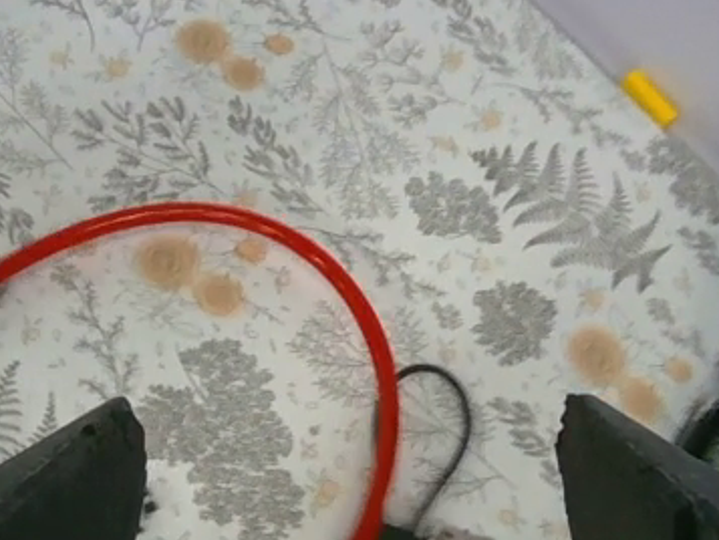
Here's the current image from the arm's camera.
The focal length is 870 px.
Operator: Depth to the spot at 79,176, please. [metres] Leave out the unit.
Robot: 0.581
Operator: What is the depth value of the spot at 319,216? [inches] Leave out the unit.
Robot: 23.4
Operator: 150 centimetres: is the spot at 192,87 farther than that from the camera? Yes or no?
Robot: No
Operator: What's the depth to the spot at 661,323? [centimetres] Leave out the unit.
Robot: 59.9
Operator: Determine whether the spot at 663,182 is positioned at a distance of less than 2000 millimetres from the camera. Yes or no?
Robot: Yes
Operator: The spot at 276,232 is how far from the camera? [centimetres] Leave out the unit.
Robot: 58.1
